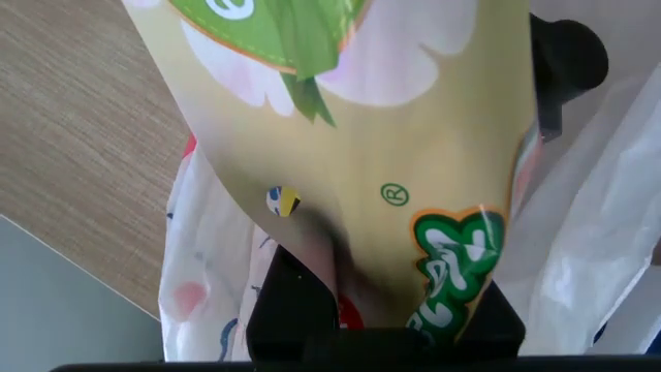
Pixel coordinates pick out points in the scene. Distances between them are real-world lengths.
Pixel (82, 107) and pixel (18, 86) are 4.8 centimeters apart.
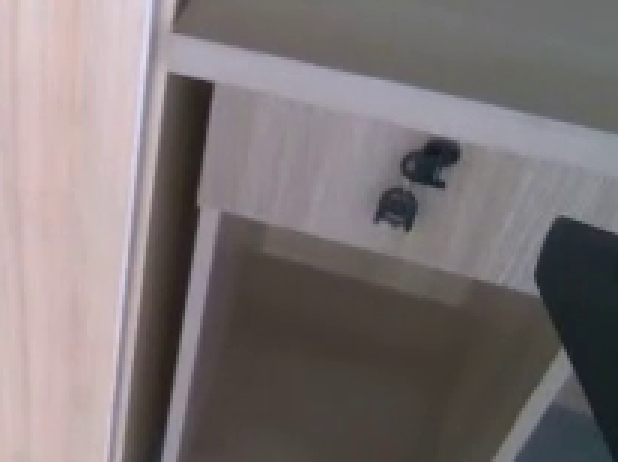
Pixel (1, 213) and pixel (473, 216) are 32.3 centimeters apart.
